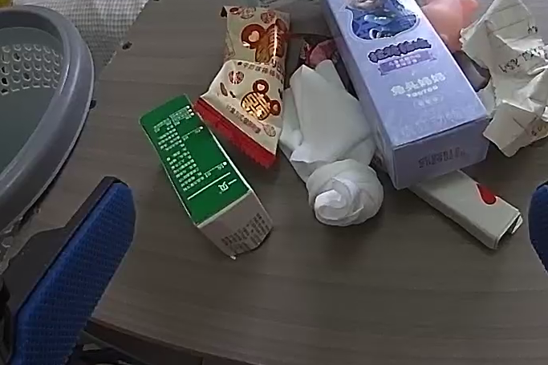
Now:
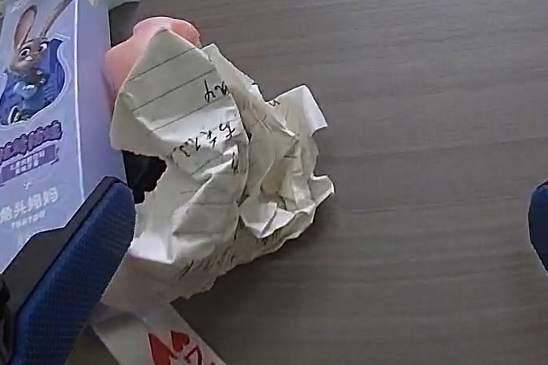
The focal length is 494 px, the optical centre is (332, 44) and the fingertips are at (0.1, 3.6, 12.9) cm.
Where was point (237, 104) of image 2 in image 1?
[539, 39]
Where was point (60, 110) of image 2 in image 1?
[421, 32]
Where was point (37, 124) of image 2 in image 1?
[402, 40]
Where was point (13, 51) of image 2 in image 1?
out of view
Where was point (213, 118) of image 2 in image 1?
[534, 43]
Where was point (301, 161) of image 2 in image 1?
out of view
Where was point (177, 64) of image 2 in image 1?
[515, 9]
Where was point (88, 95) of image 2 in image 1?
[432, 27]
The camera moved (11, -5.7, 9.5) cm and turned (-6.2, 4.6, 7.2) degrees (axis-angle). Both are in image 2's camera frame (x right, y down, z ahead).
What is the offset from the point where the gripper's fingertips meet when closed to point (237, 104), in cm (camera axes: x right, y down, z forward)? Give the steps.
In image 1: (539, 39)
Lens distortion: too large to triangulate
Depth: about 14.3 cm
Right of the camera = (x - centre x) * depth / focal length = (237 - 332) * 14.3 / 494 = -2.8 cm
Down from the camera = (y - centre y) * depth / focal length = (104 - 44) * 14.3 / 494 = 1.7 cm
Offset = (right, down, depth) - fingertips = (-2.8, 1.7, 14.3) - (0.1, 3.6, 12.9) = (-2.9, -1.9, 1.4) cm
Would the fingertips close on that exact spot? no
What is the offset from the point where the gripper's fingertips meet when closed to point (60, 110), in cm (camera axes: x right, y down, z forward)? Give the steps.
In image 1: (421, 32)
Lens distortion: too large to triangulate
Depth: about 14.3 cm
Right of the camera: about -8.9 cm
Down from the camera: about 2.2 cm
Offset = (right, down, depth) - fingertips = (-8.9, 2.2, 14.3) - (0.1, 3.6, 12.9) = (-9.0, -1.4, 1.4) cm
Would the fingertips close on that exact spot? no
